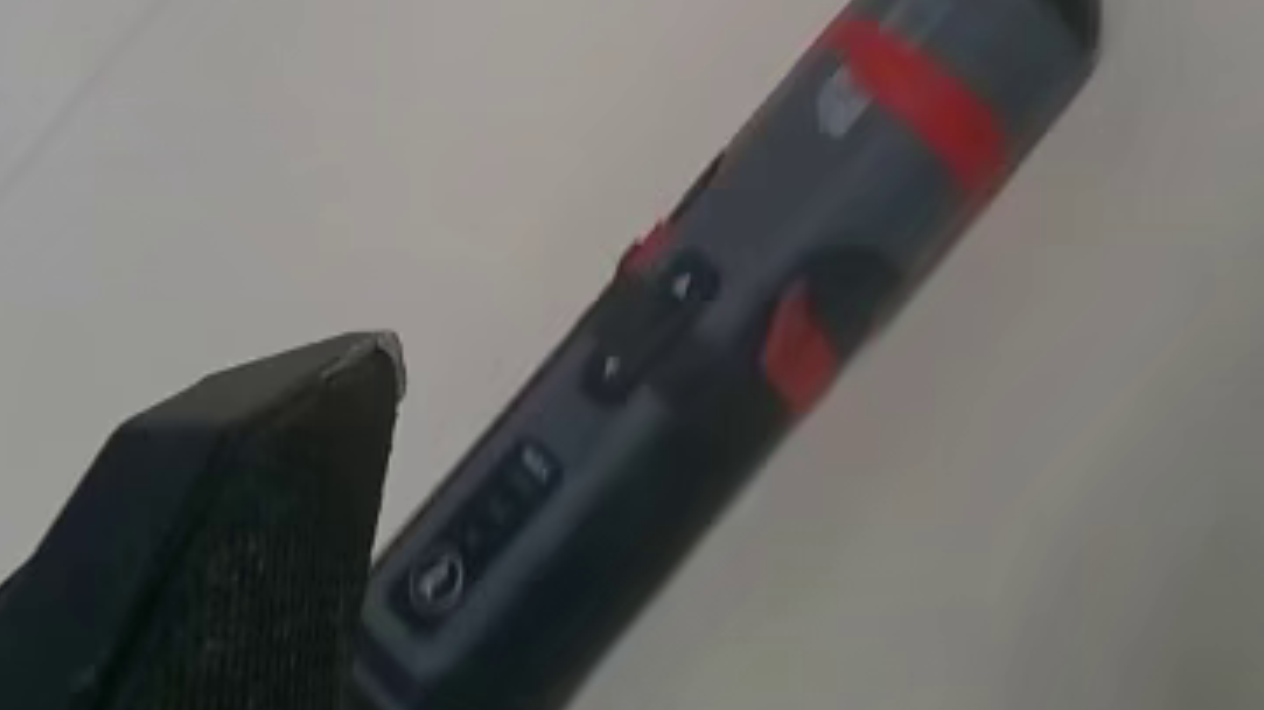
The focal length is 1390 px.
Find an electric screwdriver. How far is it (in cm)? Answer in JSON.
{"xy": [733, 313], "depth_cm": 18.9}
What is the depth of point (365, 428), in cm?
9.4
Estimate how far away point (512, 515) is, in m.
0.188
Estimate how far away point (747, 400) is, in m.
0.190
